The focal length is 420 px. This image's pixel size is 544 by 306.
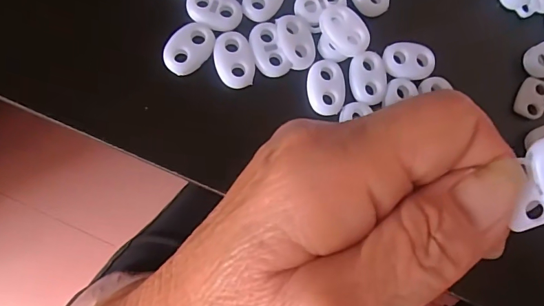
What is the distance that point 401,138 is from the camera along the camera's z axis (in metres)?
0.10

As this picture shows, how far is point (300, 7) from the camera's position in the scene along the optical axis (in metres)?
0.17

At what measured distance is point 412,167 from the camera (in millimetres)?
98

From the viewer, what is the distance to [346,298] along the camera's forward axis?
0.282 ft

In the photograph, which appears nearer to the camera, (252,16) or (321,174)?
(321,174)

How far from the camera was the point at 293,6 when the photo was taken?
17.4 cm

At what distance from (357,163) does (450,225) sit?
0.03 m

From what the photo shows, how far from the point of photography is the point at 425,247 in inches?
3.70

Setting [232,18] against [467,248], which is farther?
[232,18]

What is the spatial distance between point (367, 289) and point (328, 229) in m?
0.01

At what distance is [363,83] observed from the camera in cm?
17.1

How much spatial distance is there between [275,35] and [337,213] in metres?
0.10

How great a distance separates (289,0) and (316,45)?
0.072 feet

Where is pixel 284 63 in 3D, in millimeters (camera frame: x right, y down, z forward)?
(5, -36, 168)

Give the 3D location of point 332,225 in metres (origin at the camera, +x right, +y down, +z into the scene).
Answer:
(0.013, 0.016, 0.091)

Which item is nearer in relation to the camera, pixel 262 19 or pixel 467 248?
pixel 467 248

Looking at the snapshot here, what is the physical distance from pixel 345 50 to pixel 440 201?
0.09m

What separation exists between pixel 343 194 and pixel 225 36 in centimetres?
9.8

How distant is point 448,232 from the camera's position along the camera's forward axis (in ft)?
0.32

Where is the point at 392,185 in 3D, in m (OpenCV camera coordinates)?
(0.028, 0.007, 0.096)

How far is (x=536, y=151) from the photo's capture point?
0.11 m
